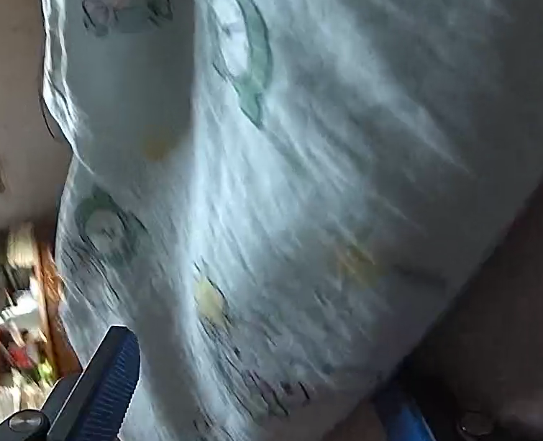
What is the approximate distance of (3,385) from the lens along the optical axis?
140.1cm

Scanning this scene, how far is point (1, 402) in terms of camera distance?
1.085 meters

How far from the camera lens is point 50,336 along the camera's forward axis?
46.62 inches

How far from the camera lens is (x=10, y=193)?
4.420 feet

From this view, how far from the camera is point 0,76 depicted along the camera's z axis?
1045mm

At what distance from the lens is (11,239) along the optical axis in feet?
4.604

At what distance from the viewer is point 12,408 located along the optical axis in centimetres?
107.6
